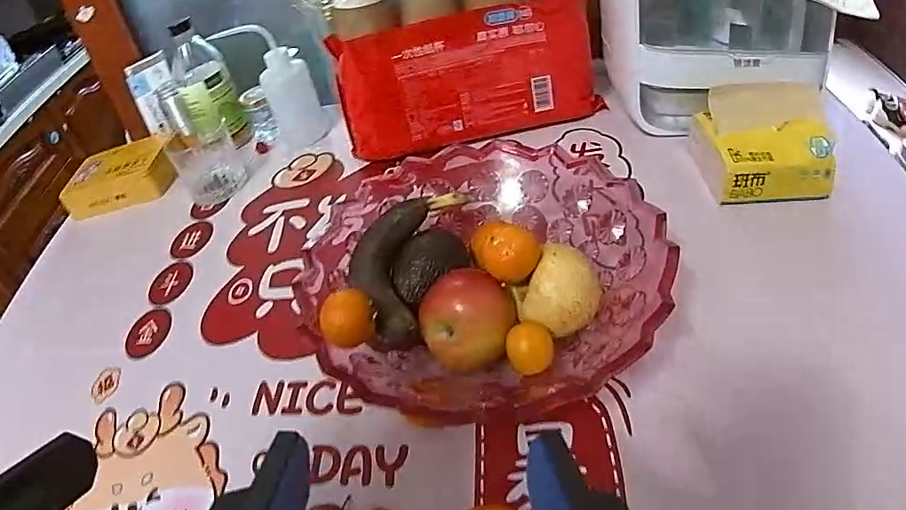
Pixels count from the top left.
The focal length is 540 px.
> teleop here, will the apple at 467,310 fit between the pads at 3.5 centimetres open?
no
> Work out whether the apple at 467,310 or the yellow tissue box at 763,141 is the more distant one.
the yellow tissue box
